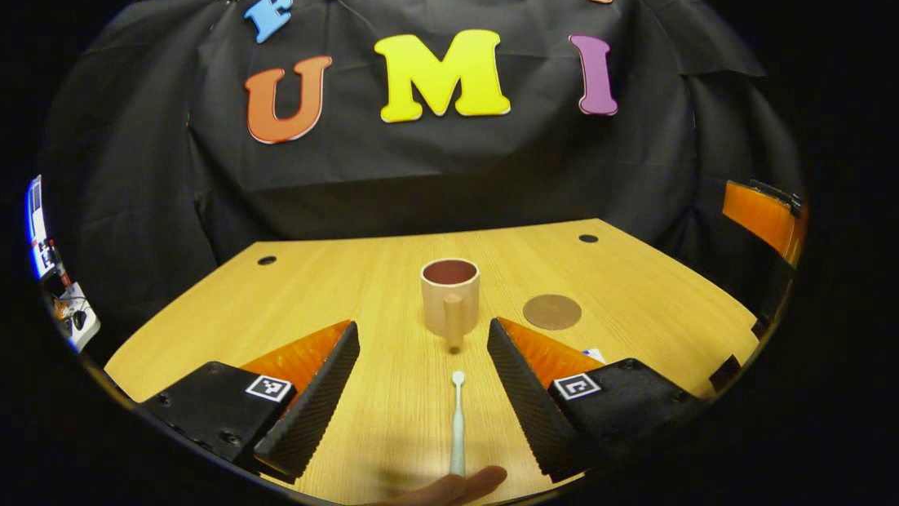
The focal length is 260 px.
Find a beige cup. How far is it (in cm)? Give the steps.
Pixel: (449, 274)
Opposite edges: (423, 303), (478, 303)
Size in the image = 478 - 423 = 55 px
True size ≈ 6.8 cm
Depth = focal length * true size / size in the image = 260 * 6.8 / 55 = 32.1 cm
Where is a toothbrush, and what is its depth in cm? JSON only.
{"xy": [459, 374], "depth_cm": 23.9}
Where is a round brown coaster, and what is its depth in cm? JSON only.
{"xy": [550, 311], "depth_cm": 33.1}
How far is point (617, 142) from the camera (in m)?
0.61
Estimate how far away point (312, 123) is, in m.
0.62
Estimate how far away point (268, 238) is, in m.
0.73
